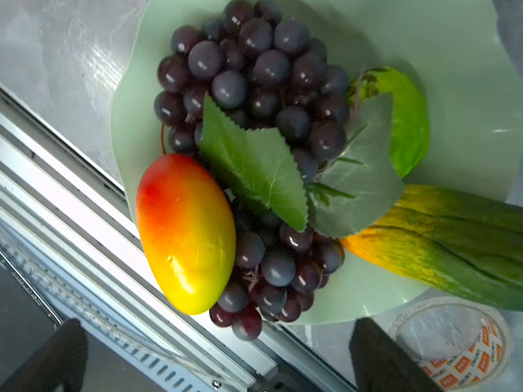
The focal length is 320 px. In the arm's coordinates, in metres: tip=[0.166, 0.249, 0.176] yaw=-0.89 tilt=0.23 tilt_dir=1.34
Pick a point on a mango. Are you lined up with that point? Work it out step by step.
Mango: at (184, 218)
Where the gripper would land: (248, 204)
Error right in the image: about -0.027 m
Error up in the image: about 0.008 m (as if seen from straight overhead; perspective puts the point's pixel below the landing spot)
Image right, in the arm's axes = (cos(yaw), sin(yaw)) = (cos(-0.89), sin(-0.89)) = (0.629, -0.777)
Image up, in the arm's axes = (-sin(yaw), cos(yaw)) = (0.777, 0.629)
Move = error right * image right + error up * image up = -0.027 * (0.629, -0.777) + 0.008 * (0.777, 0.629) = (-0.011, 0.026) m
Target = tip + move = (0.166, 0.249) + (-0.011, 0.026) = (0.155, 0.275) m
Length of the move = sqrt((-0.011)^2 + 0.026^2) = 0.028 m
Lined up (within 0.02 m)? 0.028 >= 0.02, so no
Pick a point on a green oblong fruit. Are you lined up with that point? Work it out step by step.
Green oblong fruit: at (383, 80)
Where the gripper would land: (248, 204)
Error right in the image: about 0.069 m
Error up in the image: about 0.063 m
Image right, in the arm's axes = (cos(yaw), sin(yaw)) = (cos(-0.89), sin(-0.89)) = (0.629, -0.777)
Image up, in the arm's axes = (-sin(yaw), cos(yaw)) = (0.777, 0.629)
Move = error right * image right + error up * image up = 0.069 * (0.629, -0.777) + 0.063 * (0.777, 0.629) = (0.092, -0.014) m
Target = tip + move = (0.166, 0.249) + (0.092, -0.014) = (0.258, 0.235) m
Length of the move = sqrt(0.092^2 + (-0.014)^2) = 0.093 m
Lined up (within 0.02 m)? 0.093 >= 0.02, so no
